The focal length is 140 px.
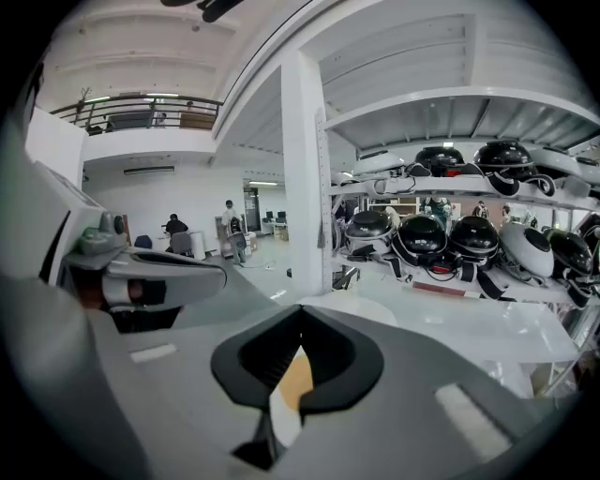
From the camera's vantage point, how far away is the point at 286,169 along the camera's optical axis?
893 mm

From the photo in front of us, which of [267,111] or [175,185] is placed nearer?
[267,111]

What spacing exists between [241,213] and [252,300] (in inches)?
123.19

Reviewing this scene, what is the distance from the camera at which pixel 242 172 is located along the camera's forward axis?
3901mm

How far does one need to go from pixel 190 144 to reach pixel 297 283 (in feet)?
9.99

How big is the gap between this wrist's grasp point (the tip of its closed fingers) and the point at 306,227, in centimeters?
76.6

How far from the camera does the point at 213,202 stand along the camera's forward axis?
3441mm

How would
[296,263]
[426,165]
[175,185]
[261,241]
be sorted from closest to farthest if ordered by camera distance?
[426,165], [296,263], [175,185], [261,241]

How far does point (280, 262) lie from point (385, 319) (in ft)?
10.45

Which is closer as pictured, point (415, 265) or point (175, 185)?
point (415, 265)

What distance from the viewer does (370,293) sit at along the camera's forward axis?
3.481ft

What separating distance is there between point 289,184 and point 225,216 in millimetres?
3110

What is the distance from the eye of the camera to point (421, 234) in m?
0.59

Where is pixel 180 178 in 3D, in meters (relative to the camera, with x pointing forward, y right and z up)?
(2.759, -3.067, 1.471)

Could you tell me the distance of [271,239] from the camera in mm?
5211

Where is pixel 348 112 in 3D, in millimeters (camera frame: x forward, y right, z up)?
(602, 249, 673)

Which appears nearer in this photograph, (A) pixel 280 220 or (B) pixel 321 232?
(B) pixel 321 232

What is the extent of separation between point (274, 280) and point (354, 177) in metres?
2.40

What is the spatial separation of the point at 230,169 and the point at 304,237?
13.035ft

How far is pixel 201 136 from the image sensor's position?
203.9 centimetres

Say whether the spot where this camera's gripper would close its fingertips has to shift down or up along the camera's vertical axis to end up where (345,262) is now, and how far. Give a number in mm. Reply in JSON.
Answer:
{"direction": "down", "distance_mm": 96}

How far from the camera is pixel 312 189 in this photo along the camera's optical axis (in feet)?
2.69

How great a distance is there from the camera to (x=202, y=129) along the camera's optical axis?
2052mm

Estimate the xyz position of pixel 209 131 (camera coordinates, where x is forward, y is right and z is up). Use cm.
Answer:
(212.4, -184.5, 209.4)

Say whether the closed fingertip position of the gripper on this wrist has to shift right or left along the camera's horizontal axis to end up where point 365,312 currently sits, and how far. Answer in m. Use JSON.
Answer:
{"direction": "right", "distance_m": 0.339}

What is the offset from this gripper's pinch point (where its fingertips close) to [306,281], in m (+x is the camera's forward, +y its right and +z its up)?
(0.849, 0.033, -0.258)

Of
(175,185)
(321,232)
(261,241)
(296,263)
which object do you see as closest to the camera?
(321,232)
